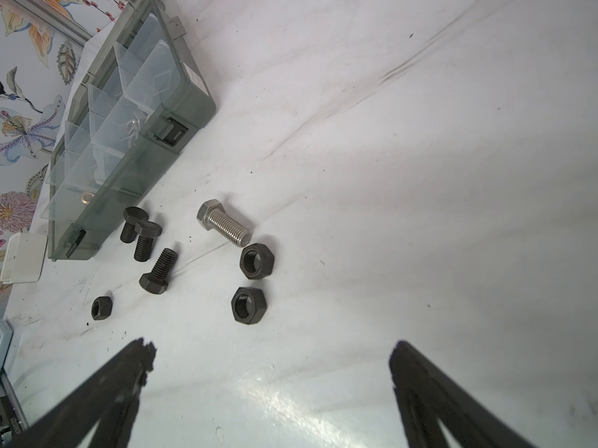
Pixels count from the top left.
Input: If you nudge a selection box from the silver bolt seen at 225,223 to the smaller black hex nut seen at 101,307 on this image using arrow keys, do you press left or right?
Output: Left
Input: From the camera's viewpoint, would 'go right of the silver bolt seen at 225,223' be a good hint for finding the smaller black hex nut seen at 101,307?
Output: No
